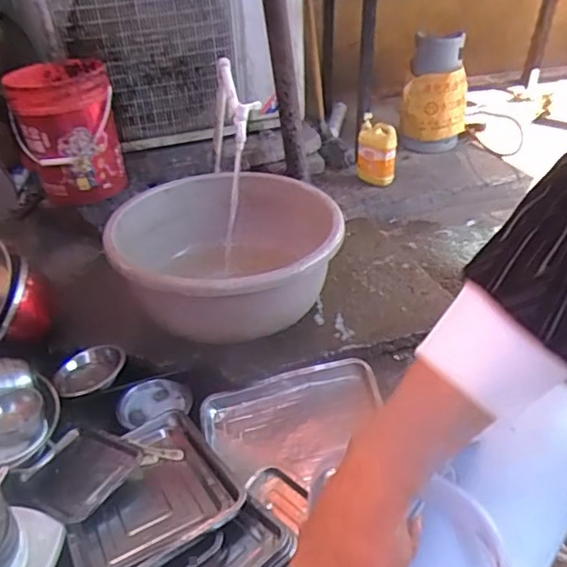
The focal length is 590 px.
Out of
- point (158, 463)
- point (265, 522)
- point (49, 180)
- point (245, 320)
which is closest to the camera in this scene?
point (265, 522)

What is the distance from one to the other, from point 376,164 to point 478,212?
0.439 meters

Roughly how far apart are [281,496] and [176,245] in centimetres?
86.2

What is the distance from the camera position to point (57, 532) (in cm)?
103.4

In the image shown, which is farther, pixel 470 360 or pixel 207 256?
pixel 207 256

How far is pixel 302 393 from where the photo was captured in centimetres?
133.0

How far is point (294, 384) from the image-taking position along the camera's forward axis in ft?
4.408

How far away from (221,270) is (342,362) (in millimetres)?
589

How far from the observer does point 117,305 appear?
1.968 m

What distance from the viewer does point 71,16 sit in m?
2.214

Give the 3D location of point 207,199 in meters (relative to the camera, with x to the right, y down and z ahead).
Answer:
(-0.224, -0.244, 1.720)

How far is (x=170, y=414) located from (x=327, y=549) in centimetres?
99.3

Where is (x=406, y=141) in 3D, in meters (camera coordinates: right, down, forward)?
(0.551, -0.634, 2.658)

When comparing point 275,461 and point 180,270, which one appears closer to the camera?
point 275,461

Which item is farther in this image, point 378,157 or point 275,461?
point 378,157

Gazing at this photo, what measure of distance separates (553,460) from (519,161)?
8.184 feet

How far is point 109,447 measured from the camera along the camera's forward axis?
3.902 ft

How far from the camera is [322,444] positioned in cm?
120.3

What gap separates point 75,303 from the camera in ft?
6.186

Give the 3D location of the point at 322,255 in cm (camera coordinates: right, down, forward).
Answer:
(8.7, -6.3, 132.2)

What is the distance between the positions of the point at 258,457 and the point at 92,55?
1765 mm

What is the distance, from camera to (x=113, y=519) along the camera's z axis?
3.500 feet

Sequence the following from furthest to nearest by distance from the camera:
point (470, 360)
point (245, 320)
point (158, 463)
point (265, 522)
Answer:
point (245, 320) → point (158, 463) → point (265, 522) → point (470, 360)
